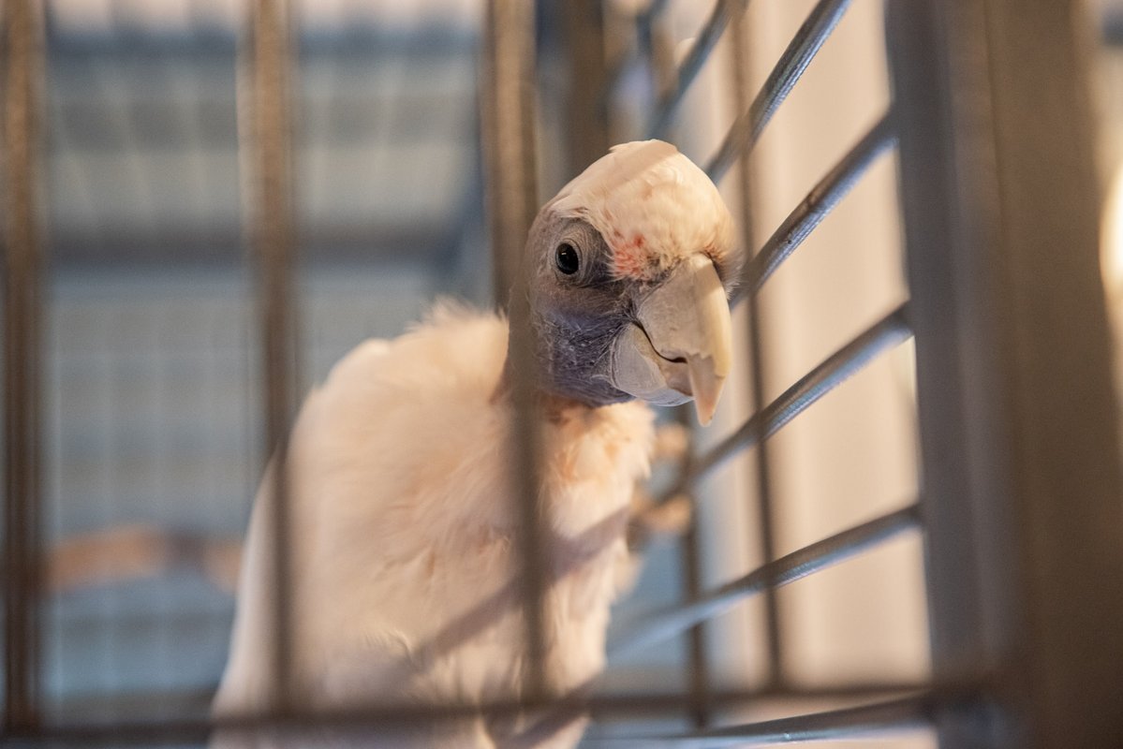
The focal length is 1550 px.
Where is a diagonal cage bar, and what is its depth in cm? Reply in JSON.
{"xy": [765, 579], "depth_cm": 37.1}
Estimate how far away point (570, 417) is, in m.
0.48
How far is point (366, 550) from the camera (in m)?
0.47
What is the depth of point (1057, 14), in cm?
34.1
